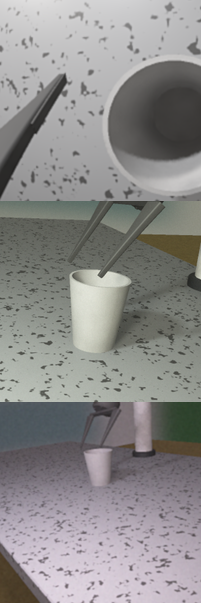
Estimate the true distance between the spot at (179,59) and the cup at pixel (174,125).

9.7 centimeters

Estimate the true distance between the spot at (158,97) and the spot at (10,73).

16.6 centimeters

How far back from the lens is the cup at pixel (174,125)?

20.7 centimeters

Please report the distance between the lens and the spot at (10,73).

27.4 centimeters

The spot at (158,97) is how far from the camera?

20.8 centimeters

